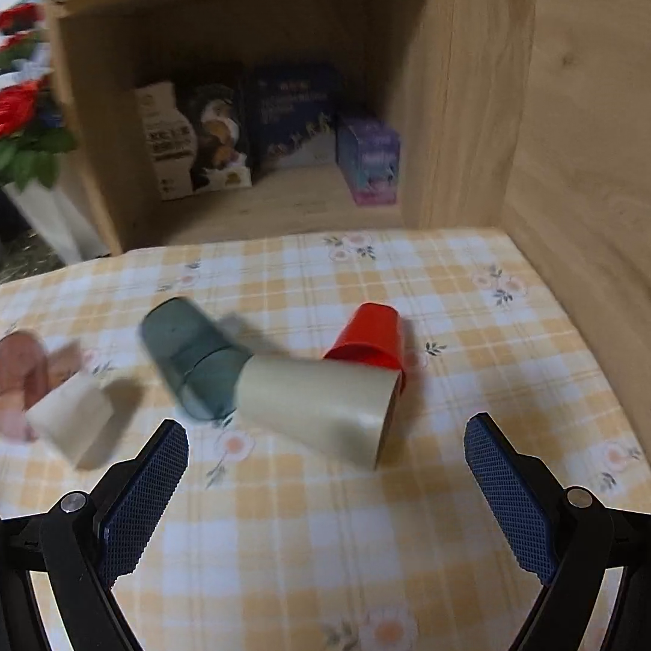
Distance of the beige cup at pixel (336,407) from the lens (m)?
0.23 m

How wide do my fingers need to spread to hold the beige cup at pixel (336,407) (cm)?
6 cm

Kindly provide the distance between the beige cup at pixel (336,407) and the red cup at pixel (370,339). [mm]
59 mm

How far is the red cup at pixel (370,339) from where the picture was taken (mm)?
262 mm

